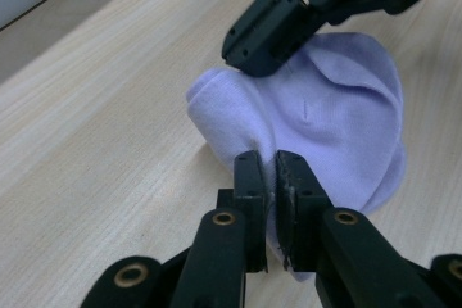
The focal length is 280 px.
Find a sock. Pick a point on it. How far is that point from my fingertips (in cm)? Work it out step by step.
Where the fingertips would meet: at (268, 172), depth ≈ 11.4 cm
Sock: at (331, 116), depth ≈ 11.9 cm
Ahead = object depth - fingertip depth = 11.9 - 11.4 = 0.5 cm
Right of the fingertips ≈ 2.7 cm
Down from the fingertips ≈ -2.4 cm
Distance = √(ahead² + right² + down²) = √(0.5² + 2.7² + (-2.4)²) = 3.6 cm
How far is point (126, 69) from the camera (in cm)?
15.6
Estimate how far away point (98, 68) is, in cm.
15.5
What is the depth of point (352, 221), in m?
0.067
